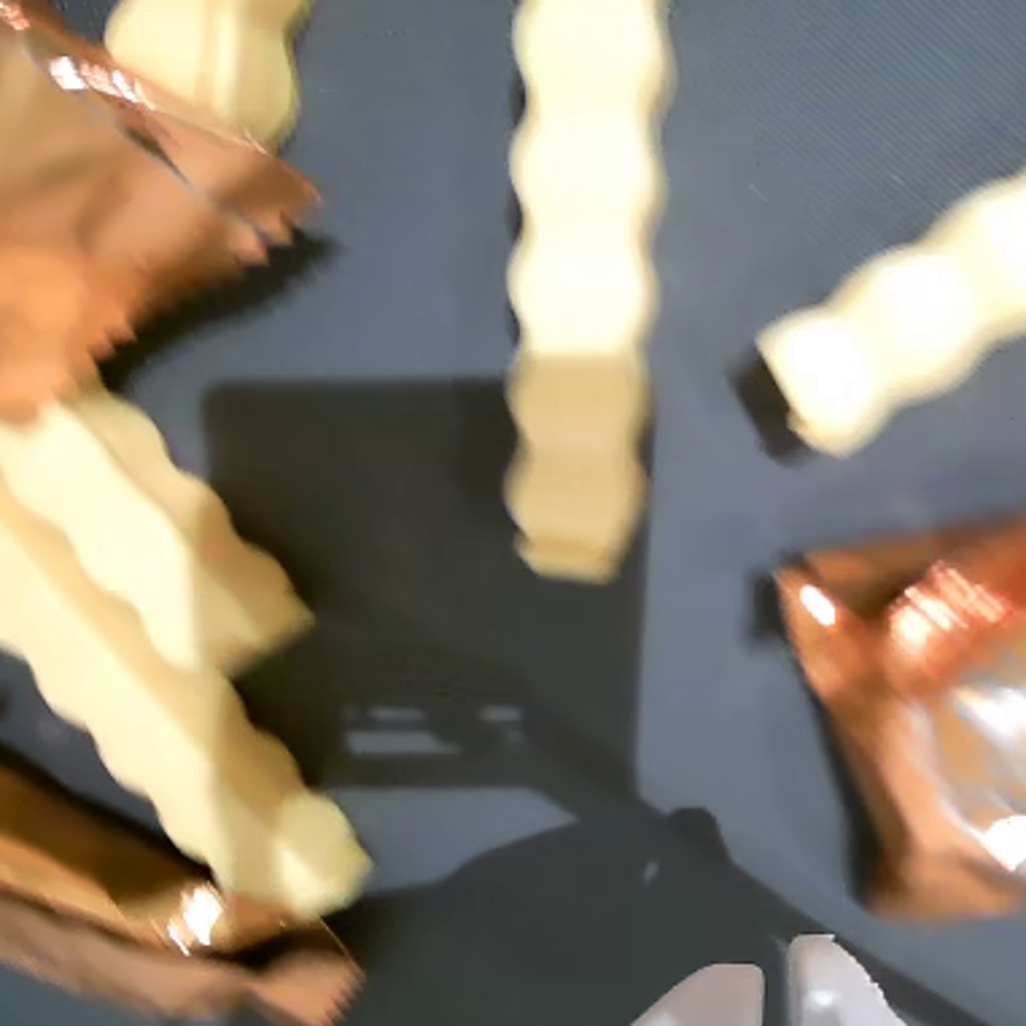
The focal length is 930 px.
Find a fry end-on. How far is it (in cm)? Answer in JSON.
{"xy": [583, 243], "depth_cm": 10.1}
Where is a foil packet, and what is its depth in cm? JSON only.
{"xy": [1008, 712], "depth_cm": 10.2}
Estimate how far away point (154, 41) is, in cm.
9.4
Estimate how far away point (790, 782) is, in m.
0.129
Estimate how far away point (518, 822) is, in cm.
13.3
